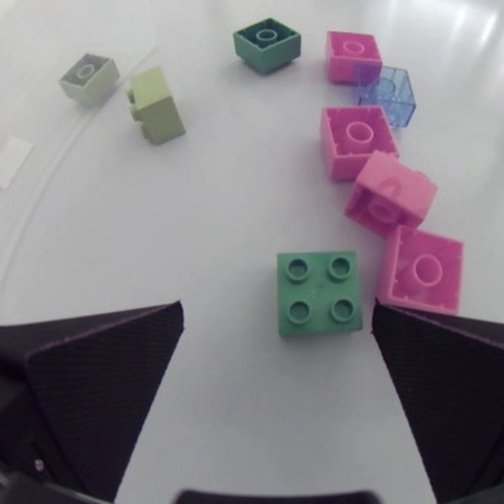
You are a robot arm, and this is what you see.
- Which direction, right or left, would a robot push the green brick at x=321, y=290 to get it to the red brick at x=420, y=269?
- Right.
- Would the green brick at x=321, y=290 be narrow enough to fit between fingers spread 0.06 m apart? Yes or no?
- Yes.
